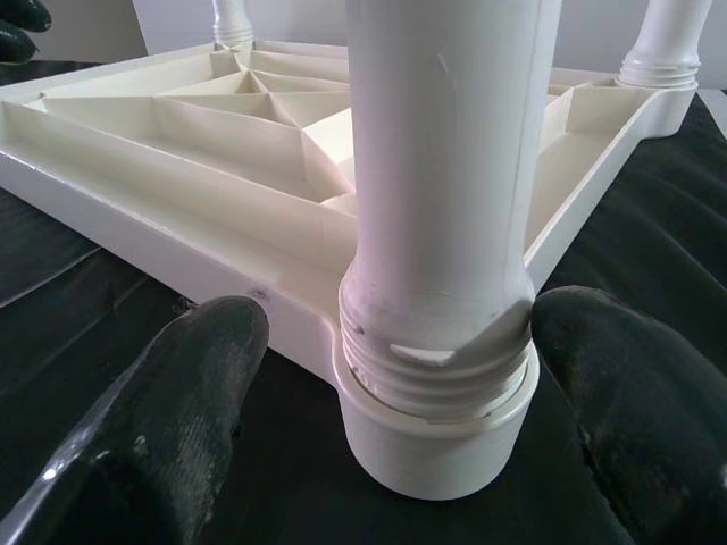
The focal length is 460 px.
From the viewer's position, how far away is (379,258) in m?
0.086

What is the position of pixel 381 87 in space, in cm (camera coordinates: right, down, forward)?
(0.3, -2.5, 6.6)

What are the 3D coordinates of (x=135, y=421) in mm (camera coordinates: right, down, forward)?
(-28, 20, 59)

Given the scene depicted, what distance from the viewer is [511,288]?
0.089m

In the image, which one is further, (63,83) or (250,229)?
(63,83)

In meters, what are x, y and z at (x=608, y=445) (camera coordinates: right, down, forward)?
(0.037, 0.028, 0.069)

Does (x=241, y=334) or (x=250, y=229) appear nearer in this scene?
(x=241, y=334)

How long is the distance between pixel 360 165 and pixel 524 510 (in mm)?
95

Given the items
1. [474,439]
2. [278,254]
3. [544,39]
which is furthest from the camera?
[278,254]

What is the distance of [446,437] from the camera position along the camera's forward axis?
0.098 m

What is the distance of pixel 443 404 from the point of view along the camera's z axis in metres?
0.096

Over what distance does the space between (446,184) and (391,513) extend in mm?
86

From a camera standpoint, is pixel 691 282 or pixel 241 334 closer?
pixel 241 334

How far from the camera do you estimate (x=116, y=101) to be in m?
0.331

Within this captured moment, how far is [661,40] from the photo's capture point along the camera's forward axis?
288mm

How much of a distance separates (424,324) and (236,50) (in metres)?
0.484

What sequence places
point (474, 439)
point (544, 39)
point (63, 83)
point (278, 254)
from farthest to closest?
point (63, 83) → point (278, 254) → point (474, 439) → point (544, 39)

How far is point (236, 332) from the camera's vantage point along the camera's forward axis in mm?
84

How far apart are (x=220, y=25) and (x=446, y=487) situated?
1.687 ft

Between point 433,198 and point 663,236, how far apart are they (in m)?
0.197

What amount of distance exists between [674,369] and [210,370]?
0.067 metres

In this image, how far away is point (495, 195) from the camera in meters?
0.076

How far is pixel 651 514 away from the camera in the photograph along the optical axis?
0.204ft
